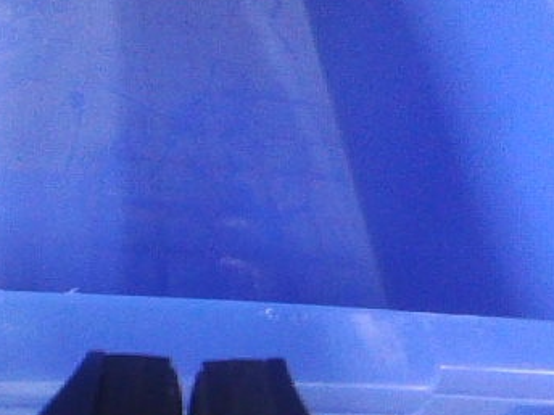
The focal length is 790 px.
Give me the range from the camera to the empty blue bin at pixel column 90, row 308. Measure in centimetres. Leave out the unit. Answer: 17.8
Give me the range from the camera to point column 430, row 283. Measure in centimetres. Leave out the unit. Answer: 39.1
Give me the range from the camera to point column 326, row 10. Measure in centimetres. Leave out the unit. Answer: 55.3
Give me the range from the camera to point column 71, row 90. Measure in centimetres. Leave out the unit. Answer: 45.8
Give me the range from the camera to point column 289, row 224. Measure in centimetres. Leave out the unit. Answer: 44.6
